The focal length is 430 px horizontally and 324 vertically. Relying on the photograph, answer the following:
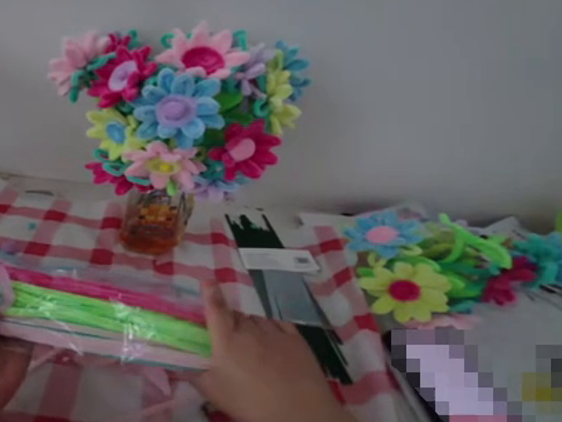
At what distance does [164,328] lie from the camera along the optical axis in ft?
0.999

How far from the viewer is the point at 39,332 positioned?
0.275m

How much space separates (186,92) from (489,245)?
0.390m

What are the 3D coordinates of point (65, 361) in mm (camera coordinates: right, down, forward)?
(-196, 189, 367)

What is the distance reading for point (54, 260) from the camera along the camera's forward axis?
1.563 ft

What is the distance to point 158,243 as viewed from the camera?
528 mm

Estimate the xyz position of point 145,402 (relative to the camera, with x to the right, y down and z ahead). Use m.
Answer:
(-0.117, 0.223, 0.365)

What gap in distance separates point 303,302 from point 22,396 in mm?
348

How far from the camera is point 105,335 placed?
287 mm

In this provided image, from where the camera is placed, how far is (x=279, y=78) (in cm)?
41.6

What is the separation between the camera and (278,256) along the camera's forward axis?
0.647m

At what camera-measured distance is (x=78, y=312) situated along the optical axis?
11.34 inches

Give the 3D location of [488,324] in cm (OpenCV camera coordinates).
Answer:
(23.5, 18.4, 65.1)

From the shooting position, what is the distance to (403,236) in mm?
541
